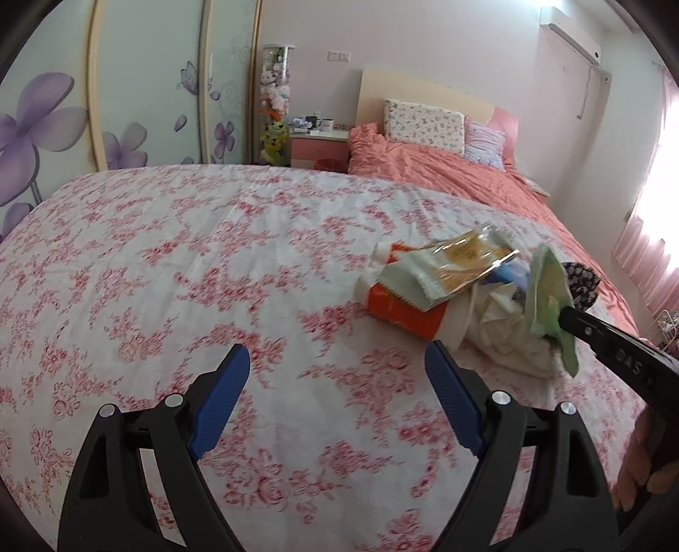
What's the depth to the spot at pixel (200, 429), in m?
Somewhere near 0.061 metres.

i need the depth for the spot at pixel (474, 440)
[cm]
Roughly 6.0 centimetres.

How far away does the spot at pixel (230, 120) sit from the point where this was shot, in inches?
Approximately 60.5 inches.

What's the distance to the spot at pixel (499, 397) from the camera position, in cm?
Its depth is about 6.7 centimetres.

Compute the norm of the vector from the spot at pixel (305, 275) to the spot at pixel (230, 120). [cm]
I get 189.2 centimetres.

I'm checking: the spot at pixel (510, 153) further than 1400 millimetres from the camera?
Yep

